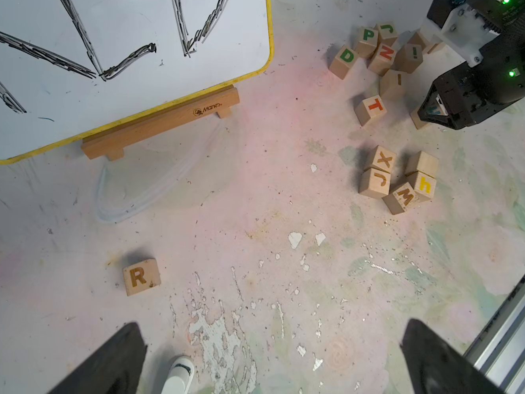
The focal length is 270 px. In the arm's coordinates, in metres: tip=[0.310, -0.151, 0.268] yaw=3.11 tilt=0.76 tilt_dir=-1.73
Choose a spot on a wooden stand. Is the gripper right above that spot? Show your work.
Wooden stand: pixel (108, 143)
Going straight down, the gripper lands at: (247, 275)
Offset right in the image ≈ -0.165 m
Offset up in the image ≈ 0.139 m
Image right, in the arm's axes = (cos(yaw), sin(yaw)) = (cos(3.11), sin(3.11)) = (-1.000, 0.032)
Image up, in the arm's axes = (-sin(yaw), cos(yaw)) = (-0.032, -1.000)
Move = offset right × image right + offset up × image up = -0.165 × (-1.000, 0.032) + 0.139 × (-0.032, -1.000) = (0.161, -0.144) m
Goal = tip + move = (0.310, -0.151) + (0.161, -0.144) = (0.471, -0.295) m
Distance to move = √(0.161² + (-0.144)²) = 0.216 m
Lined up (within 0.02 m)? 0.216 ≥ 0.02, so no
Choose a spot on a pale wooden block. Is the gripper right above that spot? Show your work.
Pale wooden block: pixel (372, 109)
Going straight down, the gripper lands at: (247, 275)
Offset right in the image ≈ 0.173 m
Offset up in the image ≈ 0.212 m
Image right, in the arm's axes = (cos(yaw), sin(yaw)) = (cos(3.11), sin(3.11)) = (-1.000, 0.032)
Image up, in the arm's axes = (-sin(yaw), cos(yaw)) = (-0.032, -1.000)
Move = offset right × image right + offset up × image up = 0.173 × (-1.000, 0.032) + 0.212 × (-0.032, -1.000) = (-0.180, -0.206) m
Goal = tip + move = (0.310, -0.151) + (-0.180, -0.206) = (0.130, -0.357) m
Distance to move = √((-0.180)² + (-0.206)²) = 0.274 m
Lined up (within 0.02 m)? 0.274 ≥ 0.02, so no
